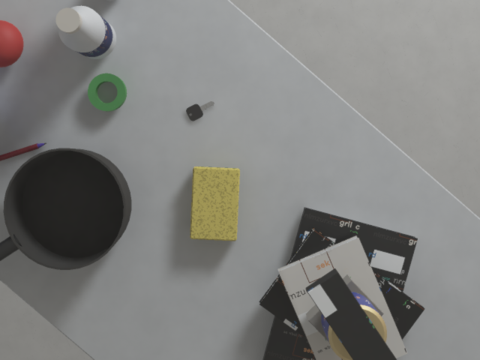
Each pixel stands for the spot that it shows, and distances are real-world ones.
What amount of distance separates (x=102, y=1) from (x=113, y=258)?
0.380 meters

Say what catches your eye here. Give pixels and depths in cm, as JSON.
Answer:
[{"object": "bottle", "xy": [85, 31], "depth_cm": 123.9}, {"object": "key", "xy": [197, 110], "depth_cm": 141.8}]

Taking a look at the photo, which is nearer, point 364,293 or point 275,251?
point 364,293

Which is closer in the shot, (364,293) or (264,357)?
(364,293)

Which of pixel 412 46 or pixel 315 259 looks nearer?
pixel 315 259

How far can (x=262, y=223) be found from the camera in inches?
56.24

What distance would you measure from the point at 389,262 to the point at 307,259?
13.3 cm

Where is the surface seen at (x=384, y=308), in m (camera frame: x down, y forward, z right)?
(0.182, 1.361, 0.205)

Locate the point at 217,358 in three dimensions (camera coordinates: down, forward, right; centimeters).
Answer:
(26.8, 143.8, -3.4)

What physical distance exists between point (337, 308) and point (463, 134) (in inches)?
48.71

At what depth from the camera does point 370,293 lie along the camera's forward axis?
136.0 cm

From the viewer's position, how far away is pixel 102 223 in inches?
56.08

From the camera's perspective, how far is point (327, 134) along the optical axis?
1422 millimetres

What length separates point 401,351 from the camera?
1.364 m

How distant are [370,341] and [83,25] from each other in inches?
20.90

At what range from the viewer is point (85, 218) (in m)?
1.424

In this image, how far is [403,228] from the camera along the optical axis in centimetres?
142.9

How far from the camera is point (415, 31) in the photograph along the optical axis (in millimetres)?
2284
